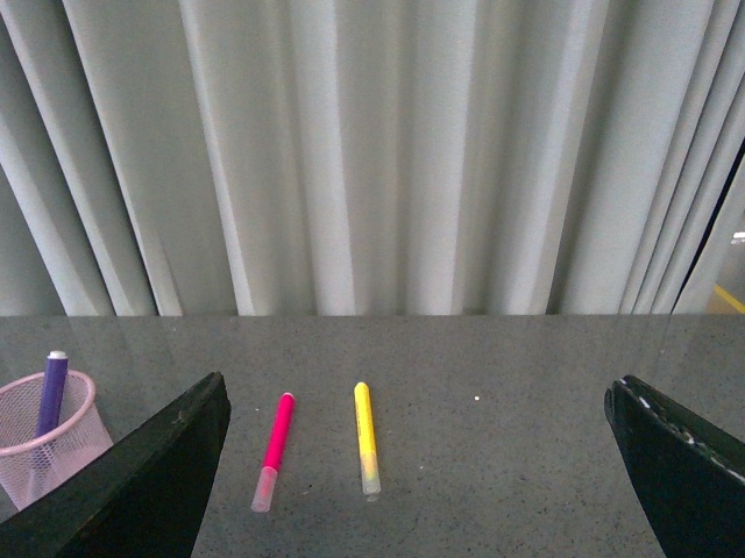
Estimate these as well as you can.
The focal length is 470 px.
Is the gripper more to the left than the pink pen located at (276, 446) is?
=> No.
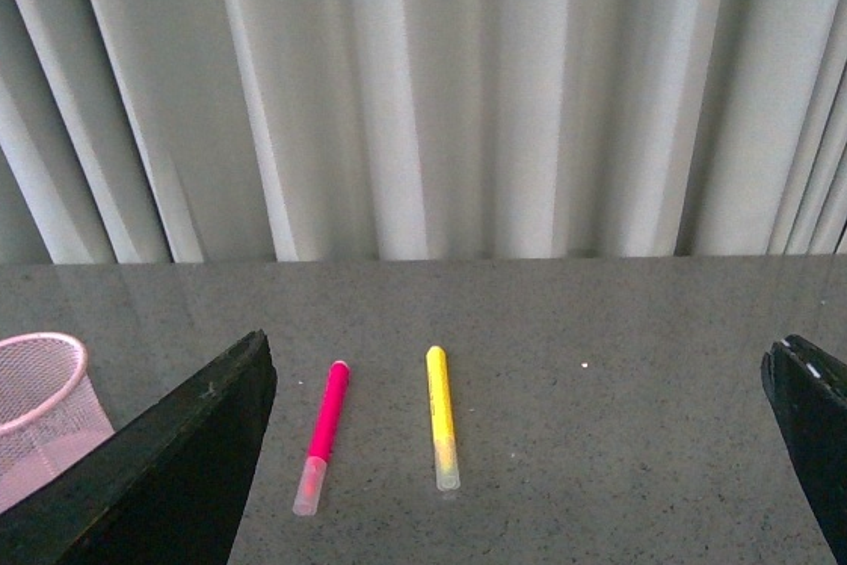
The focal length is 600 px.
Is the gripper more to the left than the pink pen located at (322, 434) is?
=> No.
